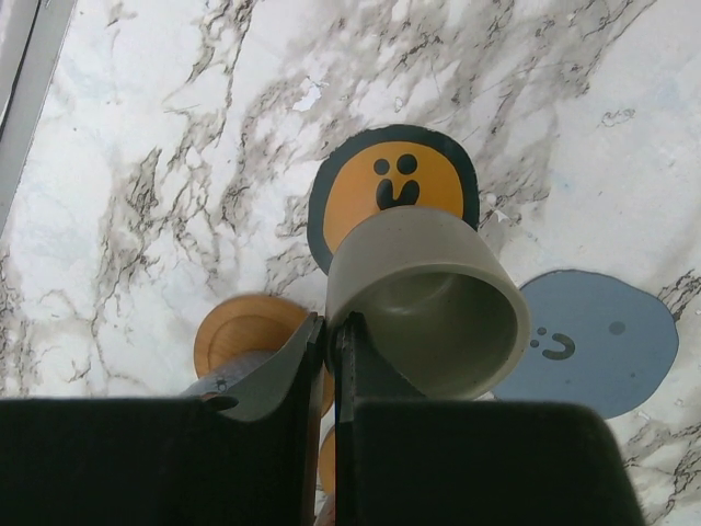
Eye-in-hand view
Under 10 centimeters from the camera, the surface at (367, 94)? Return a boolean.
False
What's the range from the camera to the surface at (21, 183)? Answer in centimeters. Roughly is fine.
Roughly 26 centimeters.
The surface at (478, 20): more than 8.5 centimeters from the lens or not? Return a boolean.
True
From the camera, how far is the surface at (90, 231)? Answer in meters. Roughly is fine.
It's 0.26 meters away.
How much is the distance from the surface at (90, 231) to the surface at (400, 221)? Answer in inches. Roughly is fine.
~8 inches
